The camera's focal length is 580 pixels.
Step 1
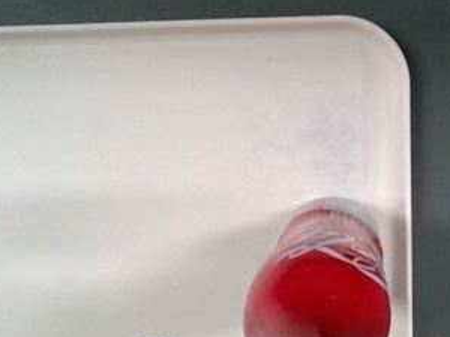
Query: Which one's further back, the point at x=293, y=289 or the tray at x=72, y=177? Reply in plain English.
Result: The tray at x=72, y=177 is more distant.
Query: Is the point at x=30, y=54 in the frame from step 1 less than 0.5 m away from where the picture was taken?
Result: Yes.
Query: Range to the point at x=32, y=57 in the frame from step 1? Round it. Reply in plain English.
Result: 0.33 m from the camera.
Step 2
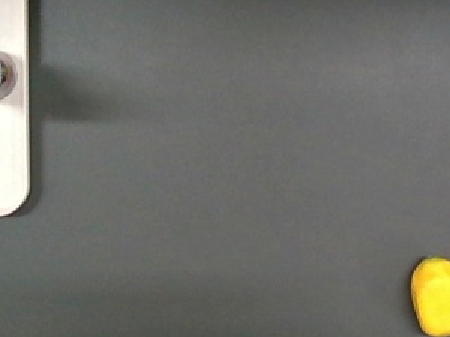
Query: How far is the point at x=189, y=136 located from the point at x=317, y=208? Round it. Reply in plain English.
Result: Estimated: 0.15 m.
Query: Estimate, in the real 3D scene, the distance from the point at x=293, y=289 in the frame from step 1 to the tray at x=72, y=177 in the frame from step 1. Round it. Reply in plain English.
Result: Roughly 0.18 m in a straight line.
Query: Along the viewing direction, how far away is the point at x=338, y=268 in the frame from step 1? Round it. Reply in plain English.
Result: Depth: 0.18 m.
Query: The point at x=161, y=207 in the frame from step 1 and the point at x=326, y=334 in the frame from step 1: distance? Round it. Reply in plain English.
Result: It's about 0.17 m.
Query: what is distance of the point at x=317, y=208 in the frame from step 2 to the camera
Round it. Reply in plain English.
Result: Maybe 0.59 m.
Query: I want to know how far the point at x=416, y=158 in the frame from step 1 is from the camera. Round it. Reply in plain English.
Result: I'd say 0.29 m.
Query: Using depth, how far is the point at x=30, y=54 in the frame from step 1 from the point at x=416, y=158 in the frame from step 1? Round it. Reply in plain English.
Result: roughly 0.21 m
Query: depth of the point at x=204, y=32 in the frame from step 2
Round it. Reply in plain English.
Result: I'd estimate 0.60 m.
